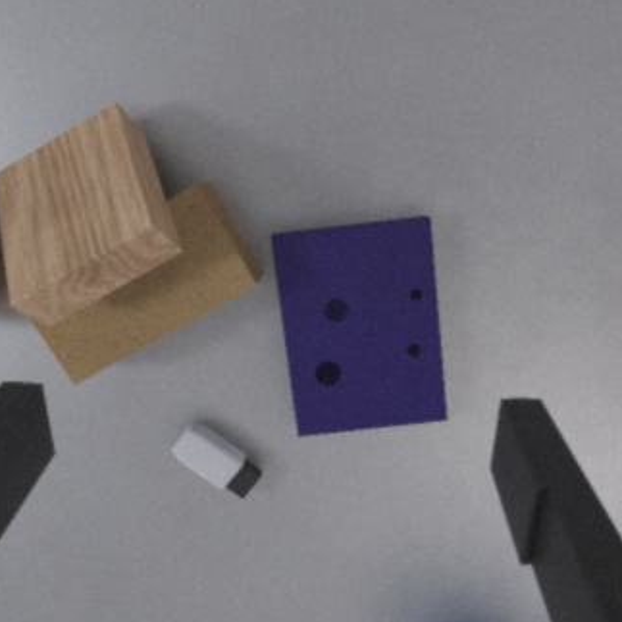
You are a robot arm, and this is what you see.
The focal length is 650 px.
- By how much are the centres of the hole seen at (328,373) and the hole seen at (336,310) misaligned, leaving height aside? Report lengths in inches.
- 1.2 inches
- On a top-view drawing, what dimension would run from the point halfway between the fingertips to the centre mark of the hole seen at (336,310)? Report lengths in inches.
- 0.8 inches
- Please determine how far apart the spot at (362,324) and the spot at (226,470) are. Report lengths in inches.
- 3.9 inches
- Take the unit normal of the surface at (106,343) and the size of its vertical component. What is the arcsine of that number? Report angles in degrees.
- 90 deg
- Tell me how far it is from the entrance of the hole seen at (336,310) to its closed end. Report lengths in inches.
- 0.2 inches
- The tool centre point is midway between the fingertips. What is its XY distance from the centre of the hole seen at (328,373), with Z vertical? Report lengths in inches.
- 1.9 inches
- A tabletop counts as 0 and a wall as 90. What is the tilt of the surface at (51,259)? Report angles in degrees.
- 42 deg
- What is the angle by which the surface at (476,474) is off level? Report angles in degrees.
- 0 deg
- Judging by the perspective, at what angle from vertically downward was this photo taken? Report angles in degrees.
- 13 deg
